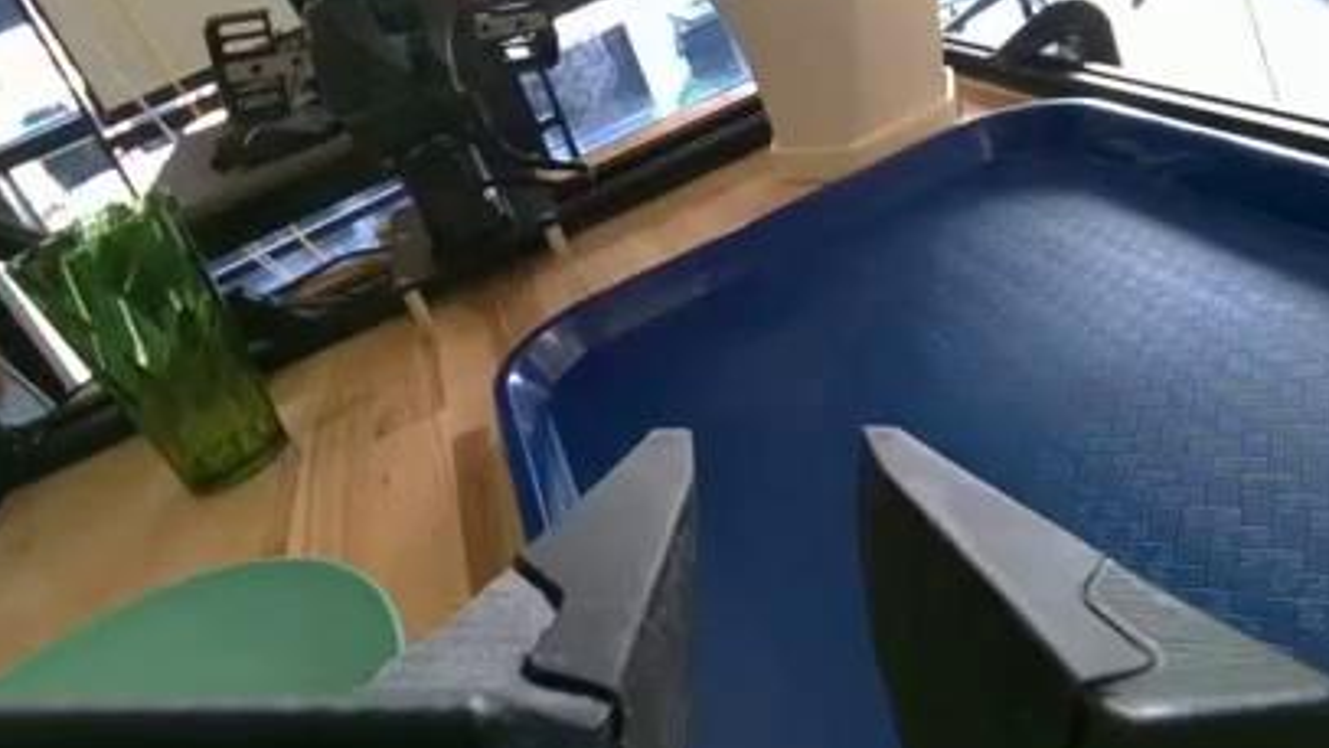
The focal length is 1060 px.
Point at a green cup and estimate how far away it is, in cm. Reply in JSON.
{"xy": [112, 276], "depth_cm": 55.8}
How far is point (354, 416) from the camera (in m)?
0.630
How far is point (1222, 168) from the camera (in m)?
0.479
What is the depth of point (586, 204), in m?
0.774
